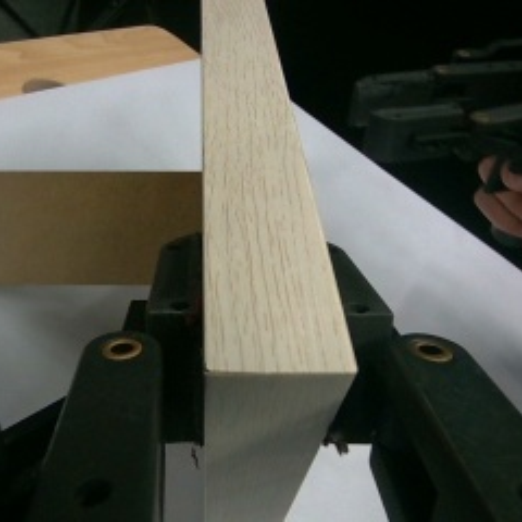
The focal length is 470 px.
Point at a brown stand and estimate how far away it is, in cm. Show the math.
Position in the image: (53, 227)
Edges: (58, 284), (59, 173)
Size in the image = √((59 − 58)² + (284 − 173)²) = 111 px
Physical size ≈ 5.7 cm
Distance from the camera = focal length × physical size ÷ size in the image = 470 × 5.7 ÷ 111 = 24.1 cm
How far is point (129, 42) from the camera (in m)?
0.559
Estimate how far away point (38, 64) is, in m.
0.461
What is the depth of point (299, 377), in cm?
6.4
